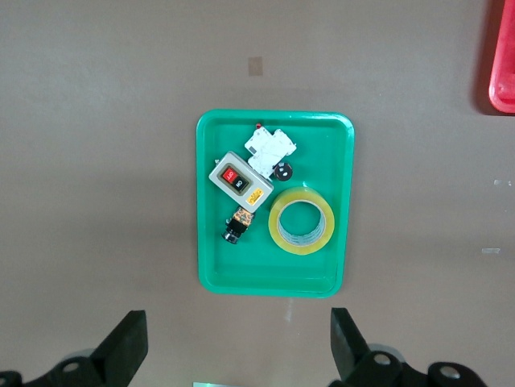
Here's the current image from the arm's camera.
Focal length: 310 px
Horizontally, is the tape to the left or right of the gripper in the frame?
right
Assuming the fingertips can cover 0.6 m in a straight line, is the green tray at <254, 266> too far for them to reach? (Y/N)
N
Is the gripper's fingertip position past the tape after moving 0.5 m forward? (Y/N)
Y
